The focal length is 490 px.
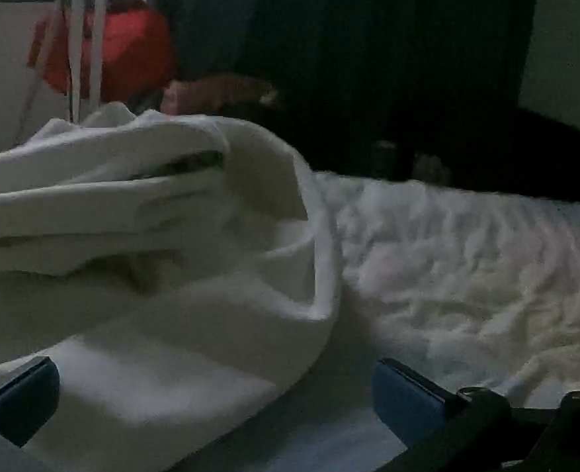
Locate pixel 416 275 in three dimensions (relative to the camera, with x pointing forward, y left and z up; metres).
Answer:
(0.547, -0.144, -0.044)

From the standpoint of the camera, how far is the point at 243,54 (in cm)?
157.9

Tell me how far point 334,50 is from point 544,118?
2.880ft

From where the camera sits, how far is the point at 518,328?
0.481m

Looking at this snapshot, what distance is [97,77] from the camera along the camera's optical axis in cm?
120.2

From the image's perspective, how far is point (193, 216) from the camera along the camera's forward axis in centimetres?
39.7

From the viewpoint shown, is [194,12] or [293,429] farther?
[194,12]

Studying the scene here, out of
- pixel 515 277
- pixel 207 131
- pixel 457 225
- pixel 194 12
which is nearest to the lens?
pixel 207 131

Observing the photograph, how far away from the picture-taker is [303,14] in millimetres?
1588

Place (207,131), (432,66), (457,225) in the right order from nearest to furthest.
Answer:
(207,131)
(457,225)
(432,66)

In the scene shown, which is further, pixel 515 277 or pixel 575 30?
pixel 575 30

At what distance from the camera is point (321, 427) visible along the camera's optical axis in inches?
12.26

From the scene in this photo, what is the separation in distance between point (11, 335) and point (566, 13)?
2190 mm

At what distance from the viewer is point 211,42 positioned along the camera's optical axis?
1.522 meters

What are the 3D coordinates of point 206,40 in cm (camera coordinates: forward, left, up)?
(151.3, 25.8, 64.4)

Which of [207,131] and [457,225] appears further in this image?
[457,225]

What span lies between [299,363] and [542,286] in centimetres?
41.9

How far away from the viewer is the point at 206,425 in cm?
26.1

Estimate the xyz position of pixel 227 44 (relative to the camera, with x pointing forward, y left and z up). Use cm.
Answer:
(154.4, 19.2, 63.8)

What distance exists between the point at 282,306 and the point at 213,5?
4.597 ft

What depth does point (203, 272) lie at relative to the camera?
0.370 metres

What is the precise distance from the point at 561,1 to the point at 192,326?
2.130 meters

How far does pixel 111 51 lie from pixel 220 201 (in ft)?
3.253
